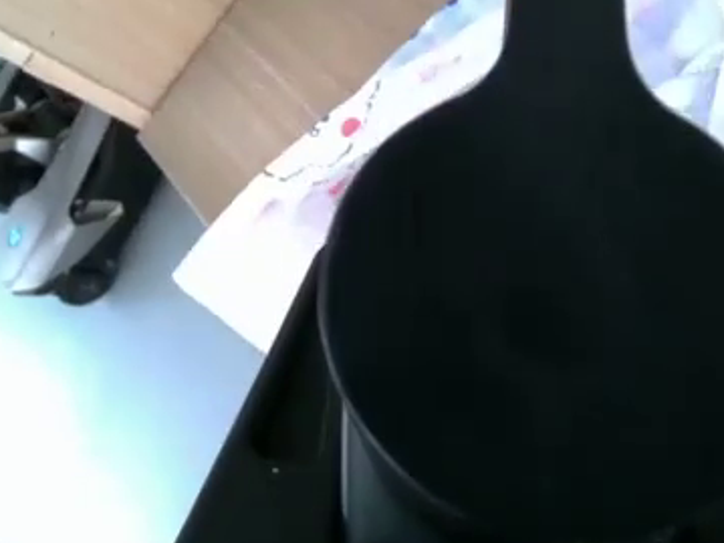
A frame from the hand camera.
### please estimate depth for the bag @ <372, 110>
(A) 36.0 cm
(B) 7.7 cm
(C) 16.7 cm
(A)

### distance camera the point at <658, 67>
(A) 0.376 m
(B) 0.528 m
(A)

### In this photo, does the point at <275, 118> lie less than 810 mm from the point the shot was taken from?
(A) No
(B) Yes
(B)

